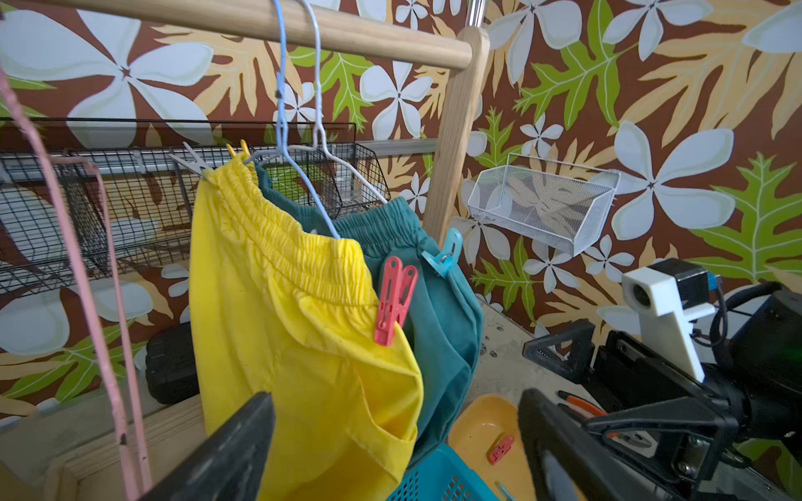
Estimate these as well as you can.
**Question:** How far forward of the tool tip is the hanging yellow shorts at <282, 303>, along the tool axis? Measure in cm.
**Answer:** Something like 14.1 cm.

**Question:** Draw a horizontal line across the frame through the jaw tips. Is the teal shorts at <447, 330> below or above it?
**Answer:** In the frame, the teal shorts at <447, 330> is above the jaw tips.

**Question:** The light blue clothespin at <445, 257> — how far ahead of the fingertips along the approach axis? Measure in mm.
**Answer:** About 122 mm along the axis.

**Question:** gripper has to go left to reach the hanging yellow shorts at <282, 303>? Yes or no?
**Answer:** Yes

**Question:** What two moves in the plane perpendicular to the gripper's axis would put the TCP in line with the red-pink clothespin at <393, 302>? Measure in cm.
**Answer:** You'd move 0.4 cm left and 2.7 cm down.

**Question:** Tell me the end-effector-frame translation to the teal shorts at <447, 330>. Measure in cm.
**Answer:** Go 3.8 cm right, 6.7 cm down and 10.9 cm forward.

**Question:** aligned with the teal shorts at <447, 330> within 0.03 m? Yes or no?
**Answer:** No

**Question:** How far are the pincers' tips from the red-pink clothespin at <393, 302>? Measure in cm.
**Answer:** Something like 9.3 cm.

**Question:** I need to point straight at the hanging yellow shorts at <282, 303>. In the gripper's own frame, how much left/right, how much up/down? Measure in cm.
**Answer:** Go 10.4 cm left and 6.7 cm down.

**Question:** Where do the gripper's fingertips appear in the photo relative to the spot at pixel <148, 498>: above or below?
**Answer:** The gripper's fingertips appear above the spot at pixel <148, 498> in the photo.

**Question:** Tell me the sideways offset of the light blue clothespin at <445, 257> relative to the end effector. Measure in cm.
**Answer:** It comes to 3.4 cm right.

